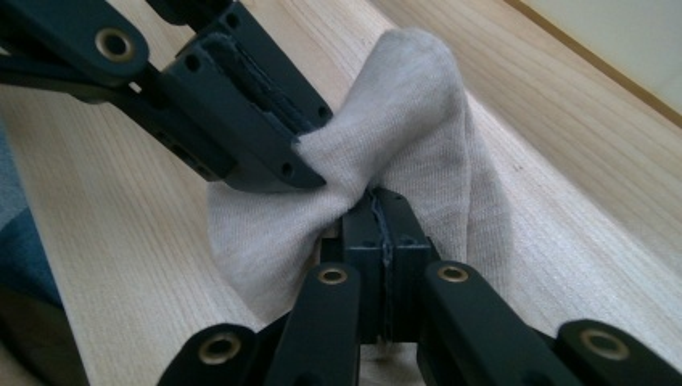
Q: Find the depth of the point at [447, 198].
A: Around 8.6 cm
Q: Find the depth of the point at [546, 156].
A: Around 12.5 cm
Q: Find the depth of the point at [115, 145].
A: Around 14.6 cm
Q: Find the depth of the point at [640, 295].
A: Around 10.6 cm
